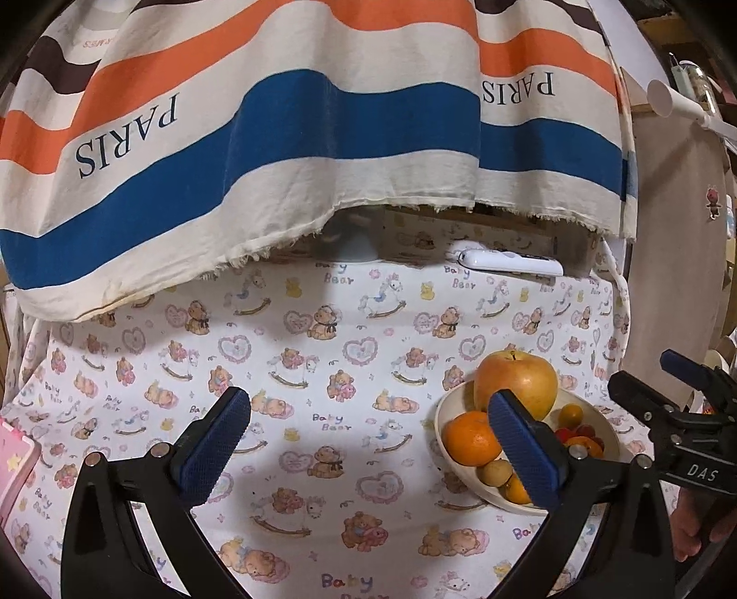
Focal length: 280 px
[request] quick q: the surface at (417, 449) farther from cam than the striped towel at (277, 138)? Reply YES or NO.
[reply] YES
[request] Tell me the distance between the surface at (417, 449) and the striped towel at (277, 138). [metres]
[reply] 0.263
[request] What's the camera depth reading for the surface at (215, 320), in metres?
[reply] 0.261
